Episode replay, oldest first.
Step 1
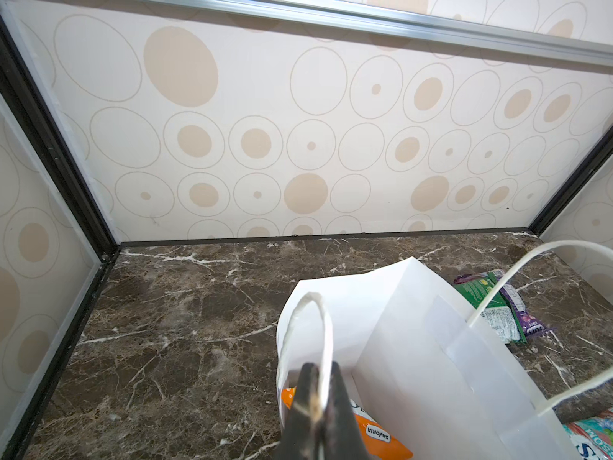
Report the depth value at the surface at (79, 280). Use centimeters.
Approximately 52.9 centimeters
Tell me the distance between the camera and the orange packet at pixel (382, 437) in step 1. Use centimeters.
Approximately 24.5 centimeters
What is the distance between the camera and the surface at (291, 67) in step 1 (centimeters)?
Approximately 43.8 centimeters
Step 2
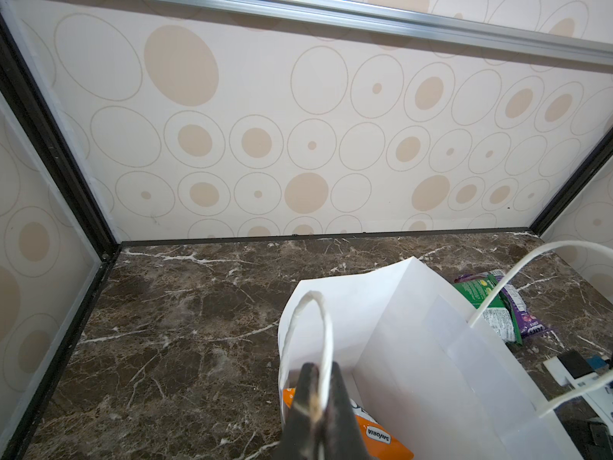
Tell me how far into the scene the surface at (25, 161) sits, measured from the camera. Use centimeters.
Approximately 41.8 centimeters
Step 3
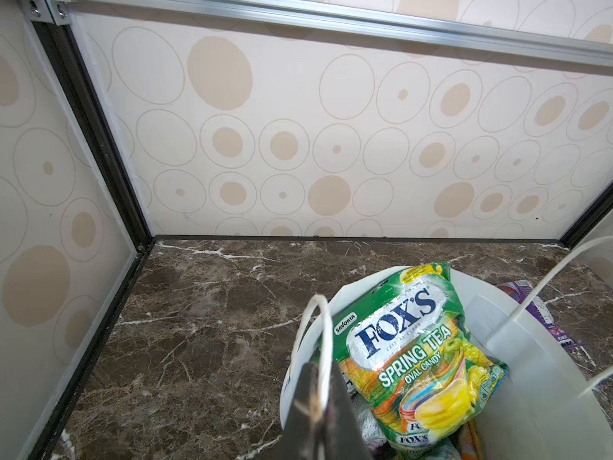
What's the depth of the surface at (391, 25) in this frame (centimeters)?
Approximately 39.6 centimeters
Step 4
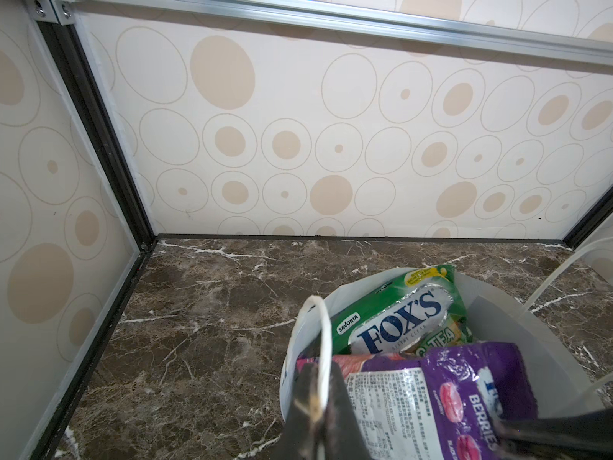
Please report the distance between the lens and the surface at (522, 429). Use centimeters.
Approximately 11.3 centimeters
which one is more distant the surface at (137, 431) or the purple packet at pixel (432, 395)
The surface at (137, 431)
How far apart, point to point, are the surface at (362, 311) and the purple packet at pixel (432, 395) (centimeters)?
Approximately 8.6 centimeters
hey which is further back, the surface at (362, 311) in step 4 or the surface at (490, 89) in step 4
The surface at (490, 89) in step 4
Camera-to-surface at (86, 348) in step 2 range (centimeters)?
Approximately 41.5 centimeters
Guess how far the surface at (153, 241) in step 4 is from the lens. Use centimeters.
Approximately 62.4 centimeters
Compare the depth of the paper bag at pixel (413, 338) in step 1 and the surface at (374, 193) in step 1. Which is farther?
The surface at (374, 193) in step 1
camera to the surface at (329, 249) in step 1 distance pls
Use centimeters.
Approximately 61.9 centimeters
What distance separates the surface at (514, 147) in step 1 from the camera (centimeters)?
Approximately 60.7 centimeters
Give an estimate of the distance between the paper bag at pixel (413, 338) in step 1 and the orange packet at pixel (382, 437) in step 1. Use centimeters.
Approximately 9.3 centimeters
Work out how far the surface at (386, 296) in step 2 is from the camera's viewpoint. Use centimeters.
Approximately 26.2 centimeters
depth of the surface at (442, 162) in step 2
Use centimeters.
Approximately 60.6 centimeters
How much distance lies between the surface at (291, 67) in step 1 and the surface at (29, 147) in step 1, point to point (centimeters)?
Approximately 43.0 centimeters
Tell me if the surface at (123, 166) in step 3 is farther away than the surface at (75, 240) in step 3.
Yes
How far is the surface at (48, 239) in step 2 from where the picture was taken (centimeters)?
Approximately 45.8 centimeters
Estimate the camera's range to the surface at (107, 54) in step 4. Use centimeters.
Approximately 42.2 centimeters
